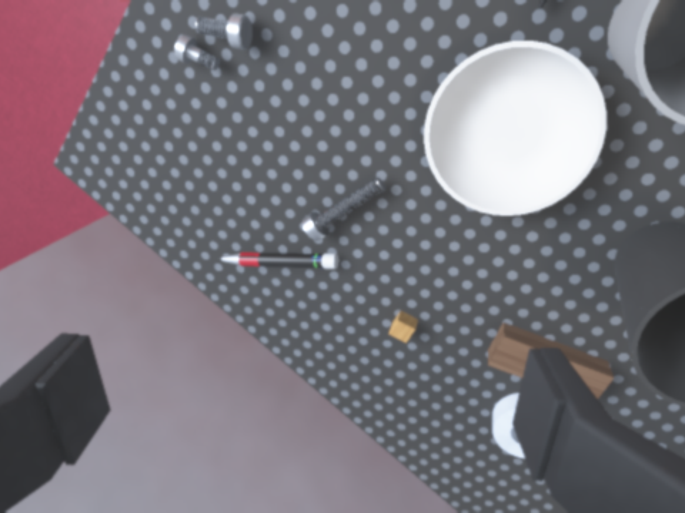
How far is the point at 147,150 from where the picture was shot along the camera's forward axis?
0.412m

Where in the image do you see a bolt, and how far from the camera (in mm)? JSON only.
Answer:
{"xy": [351, 201], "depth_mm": 363}

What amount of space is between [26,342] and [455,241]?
1.587ft

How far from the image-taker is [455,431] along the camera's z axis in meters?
0.461

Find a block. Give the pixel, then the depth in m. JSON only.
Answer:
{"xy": [403, 327], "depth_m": 0.401}

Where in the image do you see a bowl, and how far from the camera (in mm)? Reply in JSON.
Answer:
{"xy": [515, 127], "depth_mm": 318}

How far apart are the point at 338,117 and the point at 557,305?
230 millimetres

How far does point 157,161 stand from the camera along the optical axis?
415 millimetres

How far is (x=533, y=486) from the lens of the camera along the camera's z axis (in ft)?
1.531

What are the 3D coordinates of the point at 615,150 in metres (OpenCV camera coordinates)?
(0.186, -0.072, 0.311)

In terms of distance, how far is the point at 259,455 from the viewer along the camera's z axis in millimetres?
627

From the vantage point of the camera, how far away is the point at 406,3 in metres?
0.306

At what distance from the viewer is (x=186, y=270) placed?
462mm

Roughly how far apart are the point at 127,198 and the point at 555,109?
37.3 cm

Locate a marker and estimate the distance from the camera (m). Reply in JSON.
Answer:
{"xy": [283, 260], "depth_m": 0.410}

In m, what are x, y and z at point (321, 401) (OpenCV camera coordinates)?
(-0.033, 0.237, 0.760)

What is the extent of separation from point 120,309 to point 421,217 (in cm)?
45.5

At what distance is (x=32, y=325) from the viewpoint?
1.781 ft
